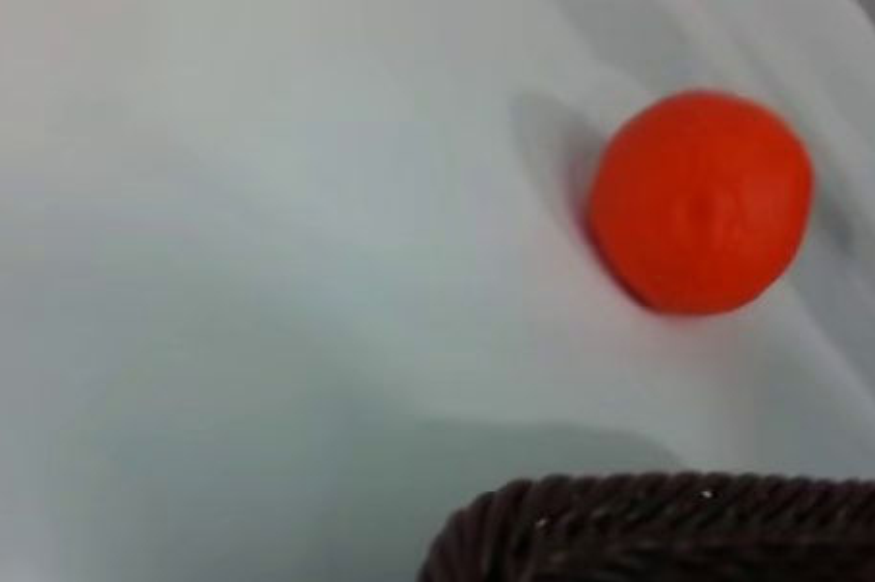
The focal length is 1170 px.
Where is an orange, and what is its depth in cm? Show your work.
Location: (700, 201)
Opposite edges: (641, 112), (761, 294)
Size in pixels = sqrt((761 - 641)**2 + (294 - 112)**2) = 218 px
Physical size ~ 8.0 cm
Depth = focal length * physical size / size in pixels = 1170 * 8.0 / 218 = 42.9 cm
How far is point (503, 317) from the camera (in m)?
0.40
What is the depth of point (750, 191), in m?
0.41
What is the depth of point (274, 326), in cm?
33.3
